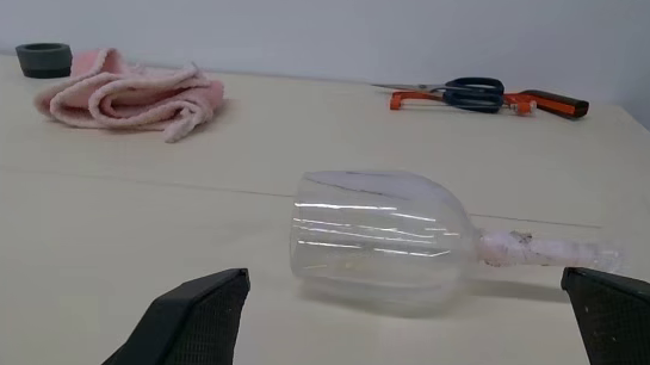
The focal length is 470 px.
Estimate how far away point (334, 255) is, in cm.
25.5
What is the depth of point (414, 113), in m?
0.60
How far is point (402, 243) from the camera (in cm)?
25.4
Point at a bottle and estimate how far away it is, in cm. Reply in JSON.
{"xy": [387, 237], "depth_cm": 25.3}
